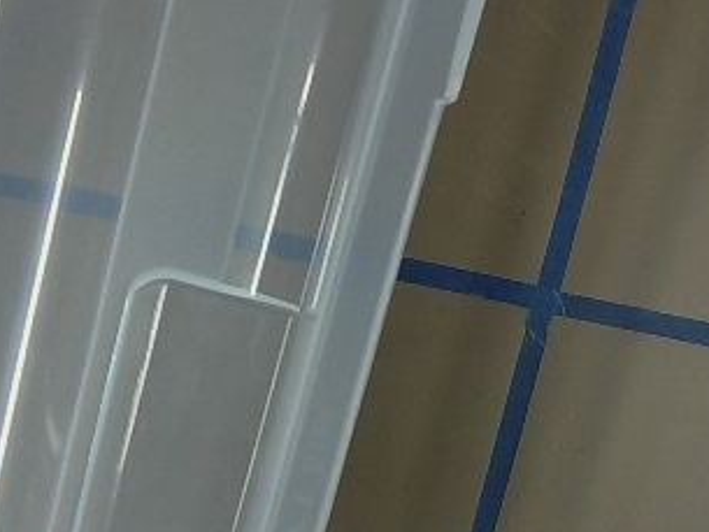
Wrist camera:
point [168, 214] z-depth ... 42 cm
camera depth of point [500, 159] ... 42 cm
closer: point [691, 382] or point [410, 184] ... Point [410, 184]
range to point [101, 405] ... 44 cm
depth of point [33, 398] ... 44 cm
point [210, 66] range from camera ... 41 cm
